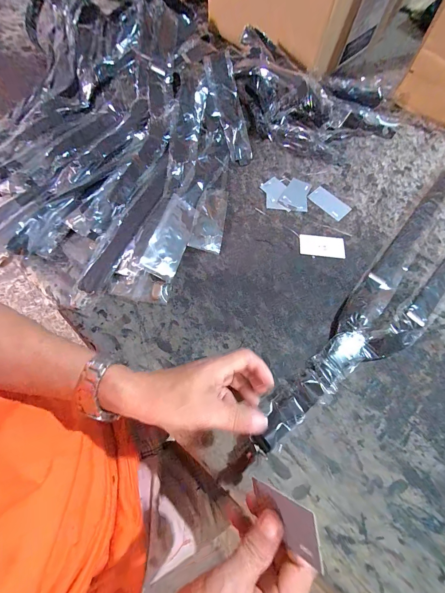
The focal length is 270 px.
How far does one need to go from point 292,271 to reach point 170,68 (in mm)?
468

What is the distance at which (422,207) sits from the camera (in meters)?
0.49

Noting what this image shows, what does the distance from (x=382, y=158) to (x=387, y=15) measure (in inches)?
18.60

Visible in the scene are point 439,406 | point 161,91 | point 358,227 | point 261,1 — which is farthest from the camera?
point 261,1

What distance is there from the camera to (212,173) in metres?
0.48

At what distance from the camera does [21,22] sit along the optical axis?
65.1 centimetres

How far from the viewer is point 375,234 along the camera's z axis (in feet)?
1.50

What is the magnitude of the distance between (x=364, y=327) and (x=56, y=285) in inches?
17.28

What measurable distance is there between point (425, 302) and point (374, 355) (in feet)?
0.42

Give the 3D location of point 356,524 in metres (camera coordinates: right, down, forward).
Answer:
(0.144, 0.246, 0.293)

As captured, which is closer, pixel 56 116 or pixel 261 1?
pixel 56 116

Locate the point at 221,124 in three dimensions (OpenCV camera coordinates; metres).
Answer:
(-0.002, -0.320, 0.508)

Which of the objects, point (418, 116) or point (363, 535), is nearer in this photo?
point (363, 535)

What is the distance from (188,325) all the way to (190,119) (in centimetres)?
37.3

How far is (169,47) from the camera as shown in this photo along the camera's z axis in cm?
55.2

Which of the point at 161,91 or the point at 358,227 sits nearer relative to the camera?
the point at 358,227

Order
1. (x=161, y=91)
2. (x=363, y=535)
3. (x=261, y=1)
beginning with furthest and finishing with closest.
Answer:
(x=261, y=1), (x=161, y=91), (x=363, y=535)

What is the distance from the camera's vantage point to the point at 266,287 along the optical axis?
1.359 feet

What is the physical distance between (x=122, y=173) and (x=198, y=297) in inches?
9.99

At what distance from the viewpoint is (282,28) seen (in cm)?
86.6

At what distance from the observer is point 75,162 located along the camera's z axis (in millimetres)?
464

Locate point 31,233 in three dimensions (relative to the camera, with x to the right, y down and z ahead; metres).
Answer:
(-0.288, -0.095, 0.410)

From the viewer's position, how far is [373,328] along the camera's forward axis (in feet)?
1.21
